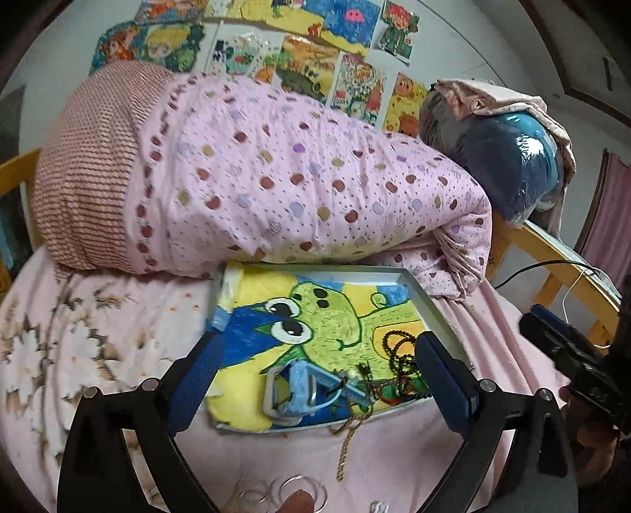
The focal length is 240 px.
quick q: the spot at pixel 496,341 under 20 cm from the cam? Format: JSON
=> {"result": false}
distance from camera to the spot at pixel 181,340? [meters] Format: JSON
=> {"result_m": 0.262}
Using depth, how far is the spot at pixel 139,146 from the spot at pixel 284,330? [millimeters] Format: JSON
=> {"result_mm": 326}
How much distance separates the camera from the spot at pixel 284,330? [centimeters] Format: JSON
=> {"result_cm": 32.2}
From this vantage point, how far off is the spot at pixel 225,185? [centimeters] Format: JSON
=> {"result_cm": 27.4}
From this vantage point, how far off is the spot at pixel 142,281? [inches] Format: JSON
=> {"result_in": 12.0}
